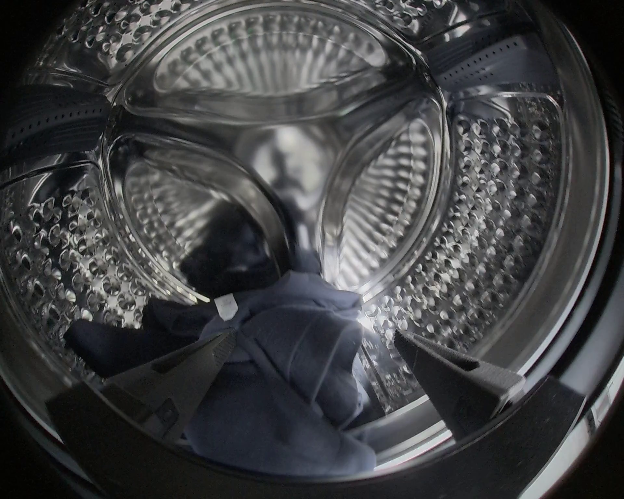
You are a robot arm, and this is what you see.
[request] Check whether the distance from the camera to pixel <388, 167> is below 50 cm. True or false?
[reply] true
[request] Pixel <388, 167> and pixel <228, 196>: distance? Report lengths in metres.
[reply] 0.204 m
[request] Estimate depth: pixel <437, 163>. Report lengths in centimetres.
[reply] 22.0 cm
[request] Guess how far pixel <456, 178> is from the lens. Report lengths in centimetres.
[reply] 20.4 cm
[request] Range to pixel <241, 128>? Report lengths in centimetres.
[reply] 13.5 cm
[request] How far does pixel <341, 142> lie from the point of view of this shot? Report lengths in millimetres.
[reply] 158 mm
